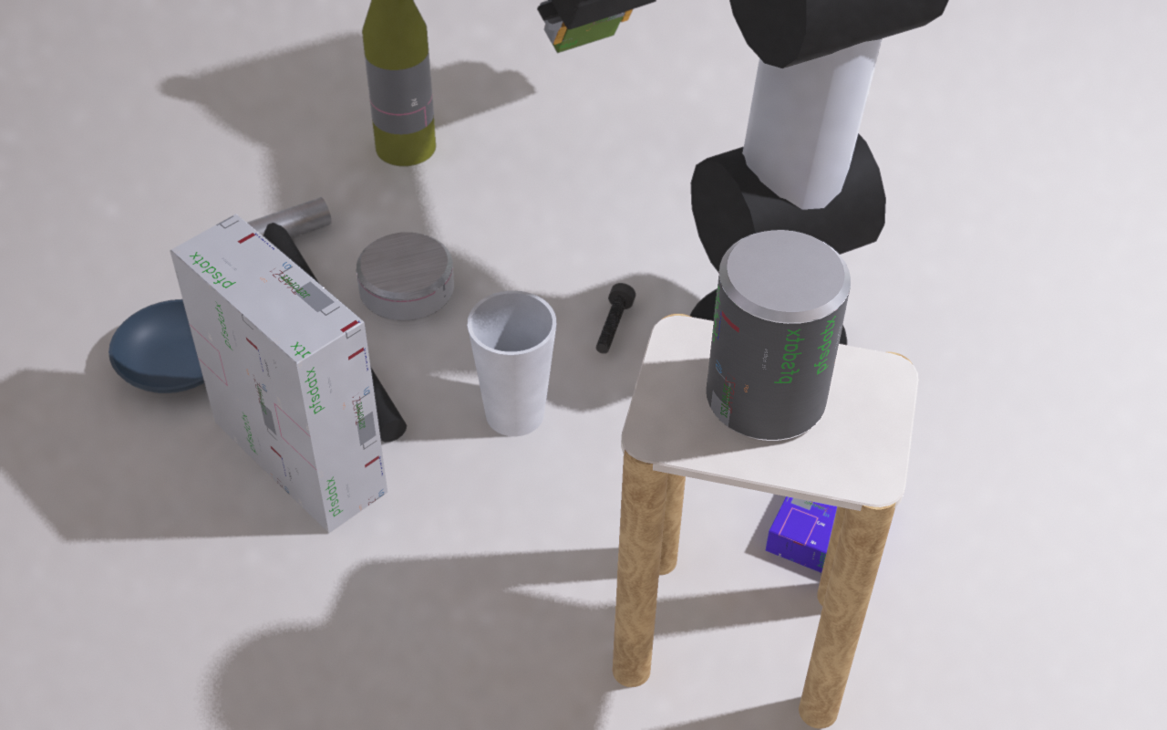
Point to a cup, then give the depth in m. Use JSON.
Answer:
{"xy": [512, 372], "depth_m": 1.163}

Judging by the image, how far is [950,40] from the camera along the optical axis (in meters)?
1.61

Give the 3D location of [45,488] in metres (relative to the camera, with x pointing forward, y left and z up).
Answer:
(1.192, 0.429, -0.098)

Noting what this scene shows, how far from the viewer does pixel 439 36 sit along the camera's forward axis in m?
1.60

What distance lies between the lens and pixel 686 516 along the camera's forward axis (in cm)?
118.1

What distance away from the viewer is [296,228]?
1.38 meters

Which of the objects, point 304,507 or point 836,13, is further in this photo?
point 304,507

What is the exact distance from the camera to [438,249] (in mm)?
1332

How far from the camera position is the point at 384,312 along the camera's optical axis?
131.2cm

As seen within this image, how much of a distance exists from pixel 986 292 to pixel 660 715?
529mm

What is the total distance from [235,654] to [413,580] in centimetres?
14.1

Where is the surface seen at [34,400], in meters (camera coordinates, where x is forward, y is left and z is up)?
(1.254, 0.460, -0.029)

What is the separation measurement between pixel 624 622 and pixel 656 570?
2.41 inches

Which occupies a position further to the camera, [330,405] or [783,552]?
[783,552]

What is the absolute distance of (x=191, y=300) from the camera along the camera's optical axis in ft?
3.66

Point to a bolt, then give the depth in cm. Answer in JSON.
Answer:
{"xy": [619, 303], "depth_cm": 131.5}

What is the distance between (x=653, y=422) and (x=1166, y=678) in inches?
18.31

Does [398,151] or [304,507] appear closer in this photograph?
[304,507]

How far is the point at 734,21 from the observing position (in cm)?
163.0
